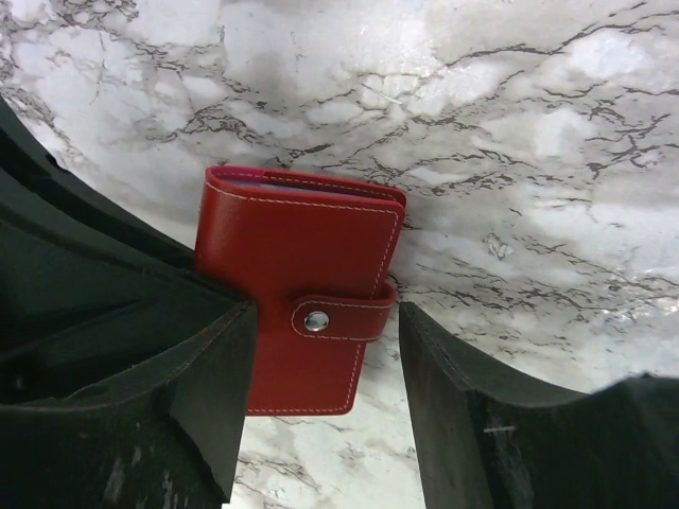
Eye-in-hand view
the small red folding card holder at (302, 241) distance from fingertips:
2.7cm
